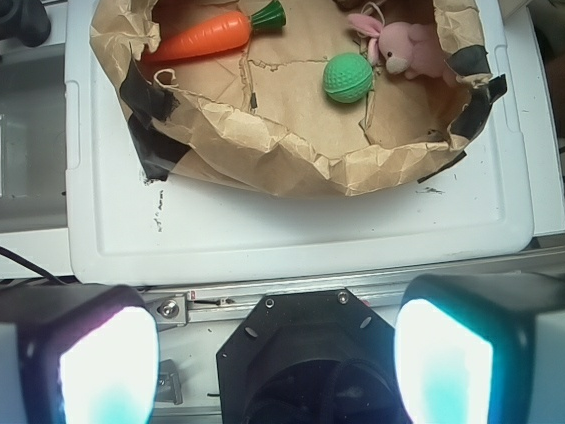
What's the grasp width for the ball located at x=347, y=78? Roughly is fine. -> 4 centimeters
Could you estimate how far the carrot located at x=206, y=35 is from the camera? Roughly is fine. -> 28 centimeters
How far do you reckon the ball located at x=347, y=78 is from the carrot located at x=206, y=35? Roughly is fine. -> 13 centimeters
